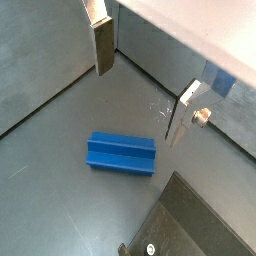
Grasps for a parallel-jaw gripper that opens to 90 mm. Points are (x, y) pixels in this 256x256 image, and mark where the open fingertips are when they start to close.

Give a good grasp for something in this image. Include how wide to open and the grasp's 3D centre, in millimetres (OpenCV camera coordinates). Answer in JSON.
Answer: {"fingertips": [[114, 192], [126, 132]], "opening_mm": 82, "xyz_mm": [-7, 36, 250]}

